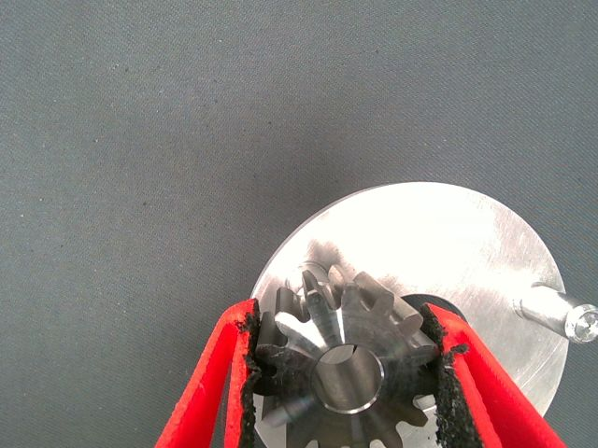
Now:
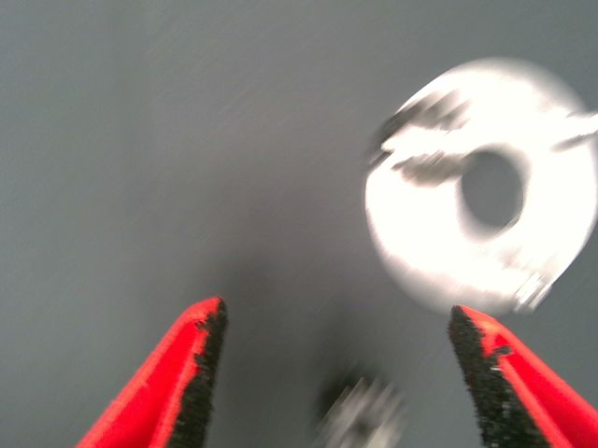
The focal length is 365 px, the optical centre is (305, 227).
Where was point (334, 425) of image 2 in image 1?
out of view
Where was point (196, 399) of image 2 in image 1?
on the gripper
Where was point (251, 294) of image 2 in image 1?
out of view
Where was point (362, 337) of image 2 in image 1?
out of view
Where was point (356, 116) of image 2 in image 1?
[165, 241]
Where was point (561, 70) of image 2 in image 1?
[489, 167]
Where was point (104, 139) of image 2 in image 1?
out of view
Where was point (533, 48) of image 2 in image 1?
[449, 135]
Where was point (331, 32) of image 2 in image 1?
[122, 119]
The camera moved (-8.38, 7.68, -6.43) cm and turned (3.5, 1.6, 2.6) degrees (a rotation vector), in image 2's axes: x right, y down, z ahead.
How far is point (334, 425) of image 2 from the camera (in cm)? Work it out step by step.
In image 1: out of view, so can't triangulate
Depth by eye: about 21.6 cm
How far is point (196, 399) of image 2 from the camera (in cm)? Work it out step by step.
In image 1: it moves with the camera, so can't triangulate
Depth by eye: about 6.9 cm
